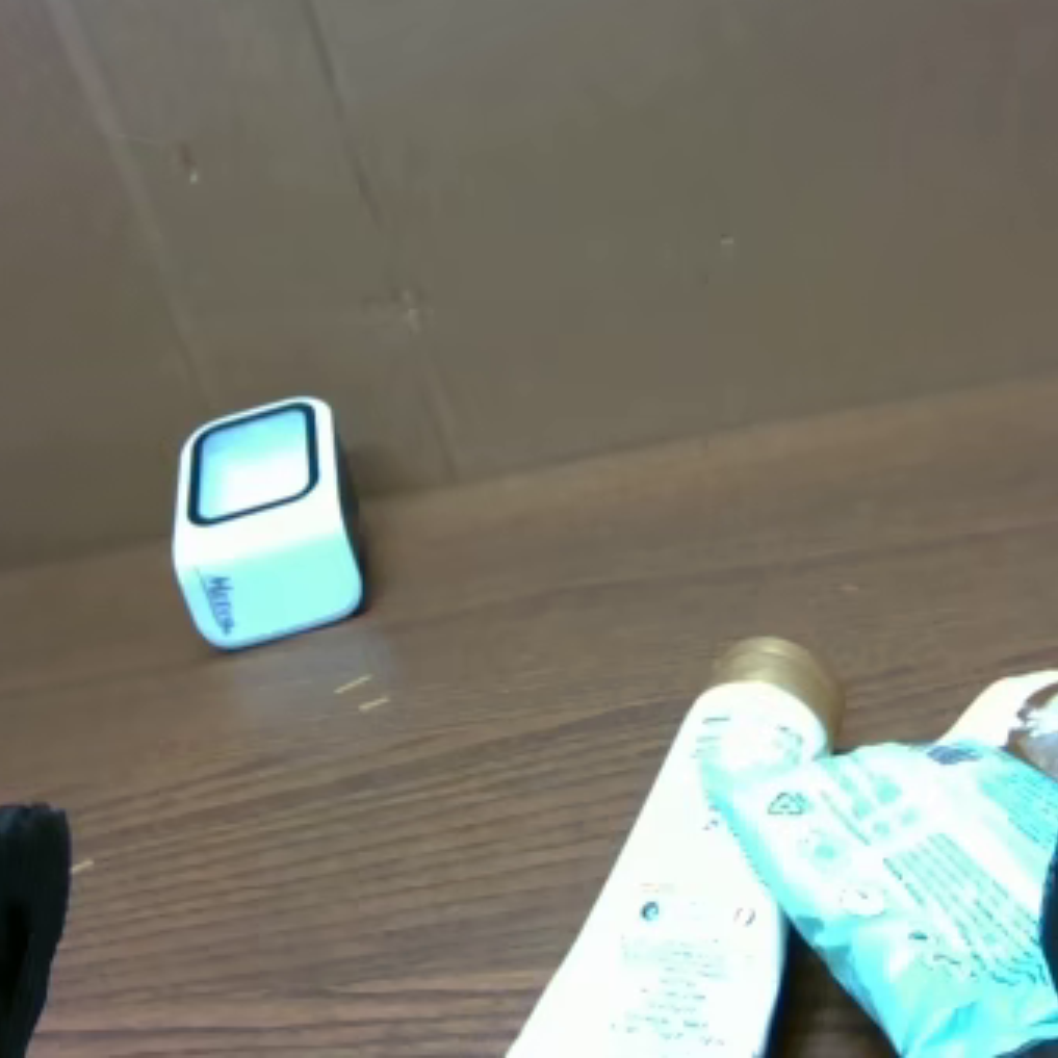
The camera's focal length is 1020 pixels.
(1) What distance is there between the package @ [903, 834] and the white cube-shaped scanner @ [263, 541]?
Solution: 358 millimeters
